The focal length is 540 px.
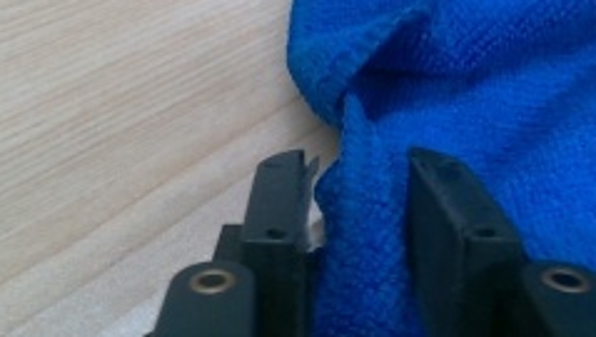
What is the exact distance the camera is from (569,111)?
0.402 feet

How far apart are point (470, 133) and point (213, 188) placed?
60 millimetres

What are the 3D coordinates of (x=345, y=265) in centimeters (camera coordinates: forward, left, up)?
(9.0, -0.8, -1.6)

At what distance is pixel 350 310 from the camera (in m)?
0.088

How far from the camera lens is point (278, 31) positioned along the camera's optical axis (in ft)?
0.499

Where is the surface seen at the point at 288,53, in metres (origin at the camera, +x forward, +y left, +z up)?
(0.140, 0.003, 0.030)

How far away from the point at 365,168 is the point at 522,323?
0.134 feet

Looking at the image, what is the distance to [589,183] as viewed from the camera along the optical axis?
0.356ft

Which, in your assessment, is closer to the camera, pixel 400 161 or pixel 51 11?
pixel 400 161

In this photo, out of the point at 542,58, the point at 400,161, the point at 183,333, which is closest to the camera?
the point at 183,333

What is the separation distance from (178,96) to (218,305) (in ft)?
0.284

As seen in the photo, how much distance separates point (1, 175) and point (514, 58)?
0.128m

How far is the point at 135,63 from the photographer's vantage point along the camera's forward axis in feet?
0.484

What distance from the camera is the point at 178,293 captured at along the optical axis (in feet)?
0.226

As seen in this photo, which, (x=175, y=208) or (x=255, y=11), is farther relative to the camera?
(x=255, y=11)

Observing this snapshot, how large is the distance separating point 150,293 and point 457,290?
70 mm

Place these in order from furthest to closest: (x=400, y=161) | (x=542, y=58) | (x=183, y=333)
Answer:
(x=542, y=58)
(x=400, y=161)
(x=183, y=333)

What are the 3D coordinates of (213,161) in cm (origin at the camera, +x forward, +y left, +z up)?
(13.3, 2.1, 0.2)

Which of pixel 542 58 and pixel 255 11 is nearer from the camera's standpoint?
pixel 542 58

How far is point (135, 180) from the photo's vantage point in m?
0.131

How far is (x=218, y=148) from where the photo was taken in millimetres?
135

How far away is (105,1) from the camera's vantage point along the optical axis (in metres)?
0.158
